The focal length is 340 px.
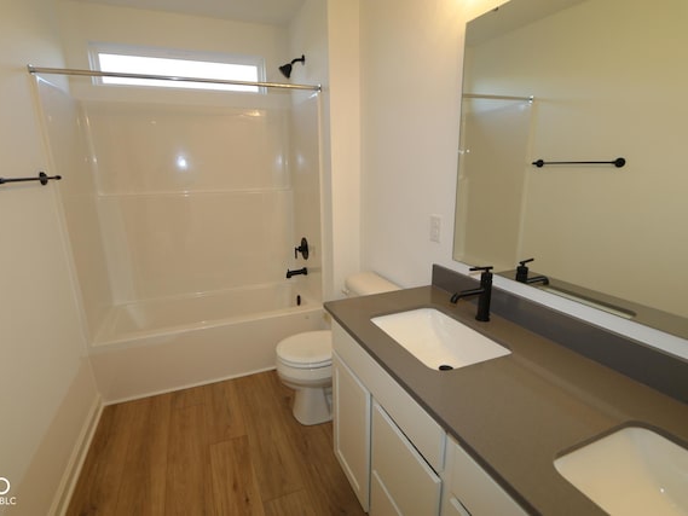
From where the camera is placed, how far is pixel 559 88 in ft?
3.44

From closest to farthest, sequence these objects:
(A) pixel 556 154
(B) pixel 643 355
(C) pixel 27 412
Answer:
(B) pixel 643 355 < (A) pixel 556 154 < (C) pixel 27 412

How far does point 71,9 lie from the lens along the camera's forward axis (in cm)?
233

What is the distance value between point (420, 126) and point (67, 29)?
101 inches

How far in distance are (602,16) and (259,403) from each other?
7.63 ft

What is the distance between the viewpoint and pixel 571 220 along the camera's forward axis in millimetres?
1066

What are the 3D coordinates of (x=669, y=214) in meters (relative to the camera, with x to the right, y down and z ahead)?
(0.78, -0.10, 0.83)

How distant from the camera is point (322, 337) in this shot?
2.08 metres

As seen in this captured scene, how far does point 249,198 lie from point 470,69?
219 centimetres

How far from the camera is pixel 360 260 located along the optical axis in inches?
94.2

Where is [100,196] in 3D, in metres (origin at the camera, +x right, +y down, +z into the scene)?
(-1.88, -0.48, 2.64)

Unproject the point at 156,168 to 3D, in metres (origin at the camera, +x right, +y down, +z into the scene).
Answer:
(-1.52, -0.72, 2.77)

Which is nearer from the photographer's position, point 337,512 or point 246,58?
point 337,512

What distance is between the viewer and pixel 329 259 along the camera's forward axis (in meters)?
2.42

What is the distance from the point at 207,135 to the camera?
112 inches

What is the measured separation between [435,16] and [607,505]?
1.71 metres

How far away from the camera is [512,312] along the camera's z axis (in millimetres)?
1274

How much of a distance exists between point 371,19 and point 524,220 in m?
1.46

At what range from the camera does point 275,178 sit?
10.3 feet

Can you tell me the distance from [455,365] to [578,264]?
1.74 ft

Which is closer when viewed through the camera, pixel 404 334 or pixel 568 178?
pixel 568 178

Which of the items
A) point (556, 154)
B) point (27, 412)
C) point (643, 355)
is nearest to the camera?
point (643, 355)

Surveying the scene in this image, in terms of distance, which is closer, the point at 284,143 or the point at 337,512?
the point at 337,512
